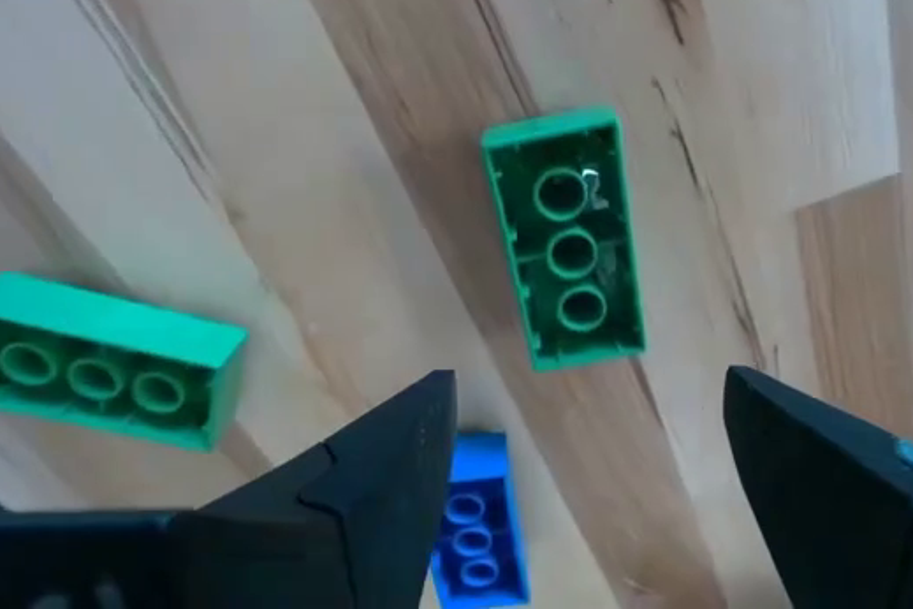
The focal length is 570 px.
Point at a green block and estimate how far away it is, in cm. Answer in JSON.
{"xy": [87, 359], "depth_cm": 15.1}
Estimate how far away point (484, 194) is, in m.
0.160
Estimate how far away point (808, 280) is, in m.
0.179
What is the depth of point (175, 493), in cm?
20.2
